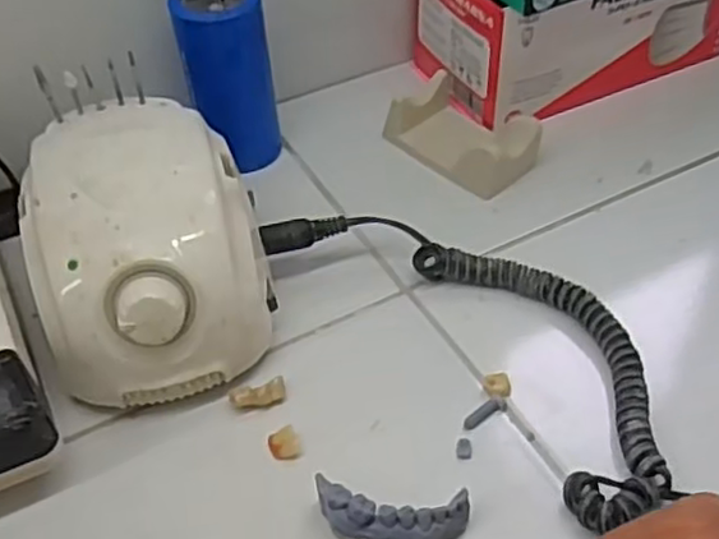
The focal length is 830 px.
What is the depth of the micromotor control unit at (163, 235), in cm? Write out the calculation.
Endpoints: (148, 97), (148, 405)
Actual size ≈ 15.3 cm
Size in the image = 405 - 97 = 308 px
Distance from the camera = focal length * actual size / size in the image = 830 * 15.3 / 308 = 41.2 cm
